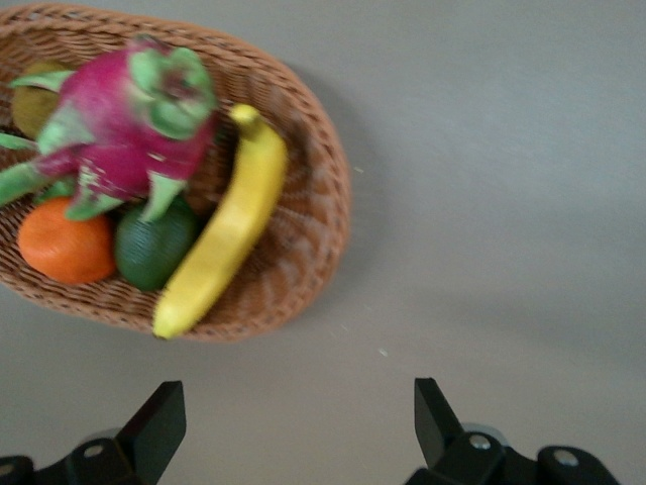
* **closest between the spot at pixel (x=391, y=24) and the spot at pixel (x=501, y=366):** the spot at pixel (x=391, y=24)
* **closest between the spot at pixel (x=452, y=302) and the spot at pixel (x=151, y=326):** the spot at pixel (x=151, y=326)
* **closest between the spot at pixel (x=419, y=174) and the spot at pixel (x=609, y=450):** the spot at pixel (x=419, y=174)
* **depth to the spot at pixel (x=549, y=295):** 368 millimeters
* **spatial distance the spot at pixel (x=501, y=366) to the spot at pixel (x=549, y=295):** 85 millimeters
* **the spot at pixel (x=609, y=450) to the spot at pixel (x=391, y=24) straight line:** 472 millimeters
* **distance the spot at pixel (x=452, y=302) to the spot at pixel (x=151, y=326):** 274 millimeters
